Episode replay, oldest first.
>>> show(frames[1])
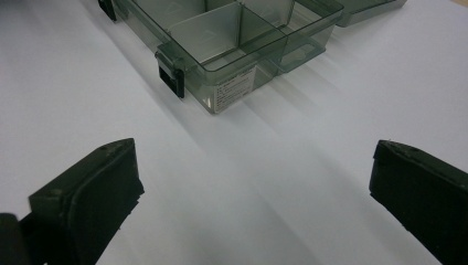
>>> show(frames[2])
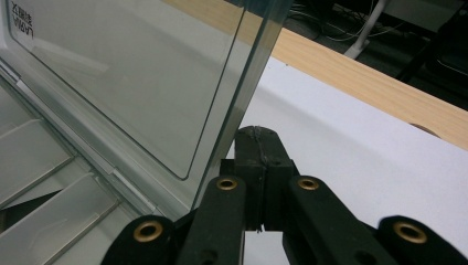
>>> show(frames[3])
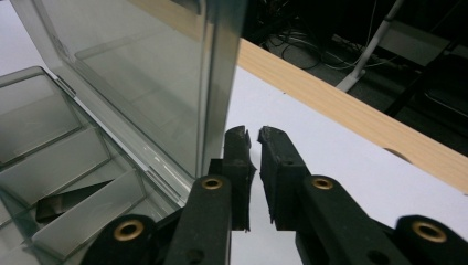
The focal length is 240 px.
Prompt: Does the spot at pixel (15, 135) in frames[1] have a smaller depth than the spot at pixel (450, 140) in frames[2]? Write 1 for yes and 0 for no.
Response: 1

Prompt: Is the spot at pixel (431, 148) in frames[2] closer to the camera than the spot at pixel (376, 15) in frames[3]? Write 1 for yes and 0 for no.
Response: 1

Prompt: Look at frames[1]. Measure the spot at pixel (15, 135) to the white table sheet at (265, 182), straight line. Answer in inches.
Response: 6.4

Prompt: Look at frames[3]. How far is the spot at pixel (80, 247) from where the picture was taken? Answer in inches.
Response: 6.1

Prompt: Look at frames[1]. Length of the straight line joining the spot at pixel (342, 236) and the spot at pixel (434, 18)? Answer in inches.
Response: 10.6

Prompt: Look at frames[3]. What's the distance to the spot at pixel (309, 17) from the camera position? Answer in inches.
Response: 62.4

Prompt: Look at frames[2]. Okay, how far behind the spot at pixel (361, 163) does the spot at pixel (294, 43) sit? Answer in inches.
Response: 5.1

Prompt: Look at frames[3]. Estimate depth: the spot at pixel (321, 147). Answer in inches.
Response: 9.6

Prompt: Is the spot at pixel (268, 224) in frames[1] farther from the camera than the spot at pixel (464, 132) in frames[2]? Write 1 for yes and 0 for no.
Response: 0

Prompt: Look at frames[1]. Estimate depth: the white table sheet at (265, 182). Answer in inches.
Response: 5.7

